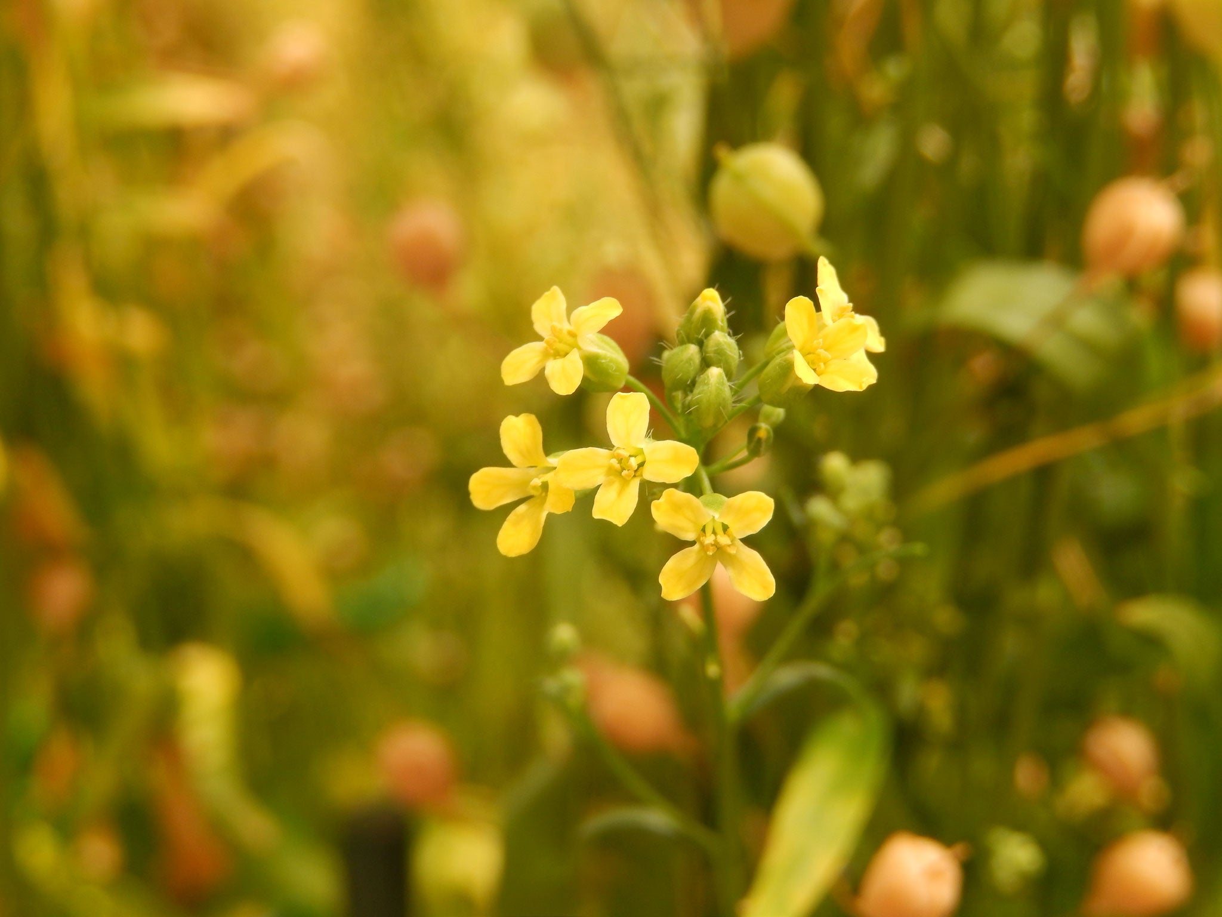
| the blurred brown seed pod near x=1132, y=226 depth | 120 mm |
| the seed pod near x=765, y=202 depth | 116 mm |
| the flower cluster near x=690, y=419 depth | 95 mm |
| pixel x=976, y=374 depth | 141 mm |
